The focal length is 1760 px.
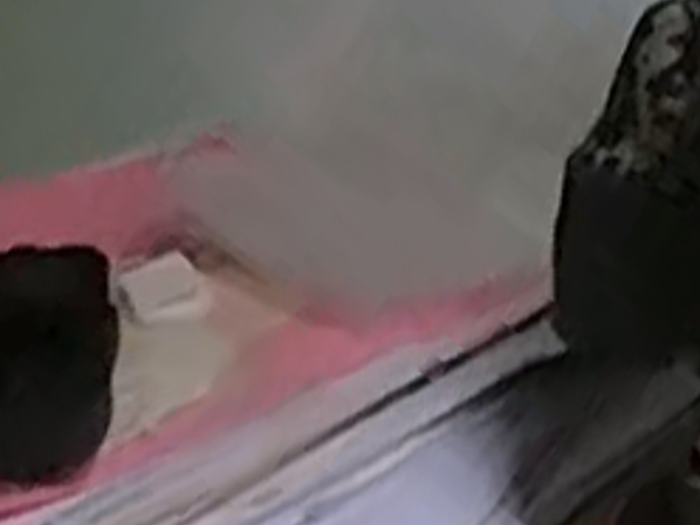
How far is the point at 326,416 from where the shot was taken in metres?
0.50

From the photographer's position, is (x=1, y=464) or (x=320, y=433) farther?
(x=320, y=433)

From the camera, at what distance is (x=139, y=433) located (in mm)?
463

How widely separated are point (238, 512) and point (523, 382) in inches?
4.47

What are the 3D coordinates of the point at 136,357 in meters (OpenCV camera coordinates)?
(-0.063, 0.028, 0.515)

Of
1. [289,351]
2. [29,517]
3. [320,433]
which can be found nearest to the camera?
[29,517]

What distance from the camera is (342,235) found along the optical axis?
809mm

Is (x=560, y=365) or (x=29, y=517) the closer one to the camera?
(x=29, y=517)

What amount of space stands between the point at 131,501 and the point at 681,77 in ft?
0.55

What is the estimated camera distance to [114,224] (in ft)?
2.18

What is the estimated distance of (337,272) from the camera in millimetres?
821

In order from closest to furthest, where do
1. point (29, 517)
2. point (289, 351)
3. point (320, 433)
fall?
point (29, 517)
point (320, 433)
point (289, 351)

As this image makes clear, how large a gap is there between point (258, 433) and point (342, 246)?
336mm

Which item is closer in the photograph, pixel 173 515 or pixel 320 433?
pixel 173 515

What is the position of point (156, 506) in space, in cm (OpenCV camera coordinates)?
(-4.9, 6.2, 44.1)

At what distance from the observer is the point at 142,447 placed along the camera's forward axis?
457 millimetres

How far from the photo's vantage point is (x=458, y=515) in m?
0.48

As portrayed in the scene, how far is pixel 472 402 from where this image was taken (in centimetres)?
51.6

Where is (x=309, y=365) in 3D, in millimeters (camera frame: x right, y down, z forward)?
(-12, 31, 533)

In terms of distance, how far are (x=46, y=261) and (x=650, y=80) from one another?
19.8cm

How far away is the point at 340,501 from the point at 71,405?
76 mm

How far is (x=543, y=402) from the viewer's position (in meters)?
0.52

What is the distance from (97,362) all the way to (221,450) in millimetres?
41
